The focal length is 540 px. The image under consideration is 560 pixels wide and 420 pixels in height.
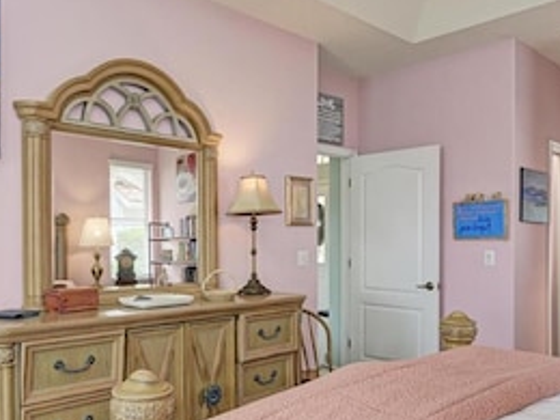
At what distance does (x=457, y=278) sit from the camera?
4.20 m

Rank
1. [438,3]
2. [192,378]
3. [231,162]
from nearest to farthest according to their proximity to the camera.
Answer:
[192,378] < [231,162] < [438,3]

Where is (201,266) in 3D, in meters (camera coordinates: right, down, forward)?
(-0.46, 0.32, 3.02)

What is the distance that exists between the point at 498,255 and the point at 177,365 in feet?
8.54

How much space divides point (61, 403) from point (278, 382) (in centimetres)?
125

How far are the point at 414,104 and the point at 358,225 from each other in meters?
1.04

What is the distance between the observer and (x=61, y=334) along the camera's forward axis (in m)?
1.96

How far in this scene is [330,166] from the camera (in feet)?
15.7

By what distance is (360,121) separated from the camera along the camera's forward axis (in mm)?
4850

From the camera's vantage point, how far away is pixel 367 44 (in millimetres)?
4028

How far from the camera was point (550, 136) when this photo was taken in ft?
15.1

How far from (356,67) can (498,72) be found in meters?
1.03

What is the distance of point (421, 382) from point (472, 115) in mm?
2931

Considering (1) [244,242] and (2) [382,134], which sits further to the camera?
(2) [382,134]

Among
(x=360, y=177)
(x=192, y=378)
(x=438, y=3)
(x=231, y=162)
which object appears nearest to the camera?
(x=192, y=378)

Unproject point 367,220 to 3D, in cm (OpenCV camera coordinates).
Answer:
(67, 10, 458)

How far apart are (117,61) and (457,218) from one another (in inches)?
108

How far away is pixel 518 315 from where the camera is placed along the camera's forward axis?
3.96 meters

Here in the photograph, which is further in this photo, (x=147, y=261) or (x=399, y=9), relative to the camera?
(x=399, y=9)

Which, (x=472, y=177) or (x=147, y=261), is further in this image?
(x=472, y=177)

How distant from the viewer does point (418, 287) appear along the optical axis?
4.22 metres

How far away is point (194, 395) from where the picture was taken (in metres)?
2.42

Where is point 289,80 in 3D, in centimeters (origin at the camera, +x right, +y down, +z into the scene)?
(3, -85, 373)
